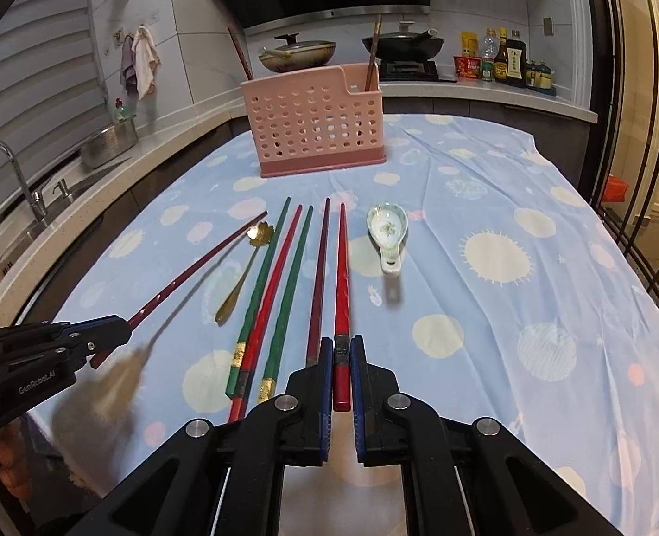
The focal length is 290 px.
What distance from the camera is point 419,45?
76.1 centimetres

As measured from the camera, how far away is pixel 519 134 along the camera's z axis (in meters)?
0.47

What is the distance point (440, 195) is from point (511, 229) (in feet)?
0.30

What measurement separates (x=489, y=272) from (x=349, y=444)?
166 millimetres

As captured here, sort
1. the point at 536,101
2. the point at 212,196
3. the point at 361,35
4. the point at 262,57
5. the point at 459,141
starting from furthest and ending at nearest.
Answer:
1. the point at 361,35
2. the point at 262,57
3. the point at 536,101
4. the point at 459,141
5. the point at 212,196

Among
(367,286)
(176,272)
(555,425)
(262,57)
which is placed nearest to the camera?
(555,425)

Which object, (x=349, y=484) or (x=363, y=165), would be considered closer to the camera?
(x=349, y=484)

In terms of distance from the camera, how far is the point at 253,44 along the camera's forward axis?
43.93 inches

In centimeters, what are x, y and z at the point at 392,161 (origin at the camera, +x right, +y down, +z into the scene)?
(8.9, -15.2, 38.4)

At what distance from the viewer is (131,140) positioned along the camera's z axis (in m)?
0.79

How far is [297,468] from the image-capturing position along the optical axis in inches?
4.81

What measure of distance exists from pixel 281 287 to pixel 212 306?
60 millimetres

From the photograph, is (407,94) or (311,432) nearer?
(311,432)

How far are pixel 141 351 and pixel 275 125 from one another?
1.037ft

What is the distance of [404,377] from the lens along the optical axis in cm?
15.4

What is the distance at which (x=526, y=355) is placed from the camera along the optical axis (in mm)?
145

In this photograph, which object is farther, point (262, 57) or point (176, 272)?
point (262, 57)

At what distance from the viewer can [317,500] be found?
108 mm

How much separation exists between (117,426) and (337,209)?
0.944ft

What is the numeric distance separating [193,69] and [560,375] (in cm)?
124.0

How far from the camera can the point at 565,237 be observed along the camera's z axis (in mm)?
221

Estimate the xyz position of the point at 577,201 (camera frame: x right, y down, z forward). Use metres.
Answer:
(0.329, -0.092, 0.269)

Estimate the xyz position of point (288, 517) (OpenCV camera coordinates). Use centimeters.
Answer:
(-2.2, 12.3, 10.1)
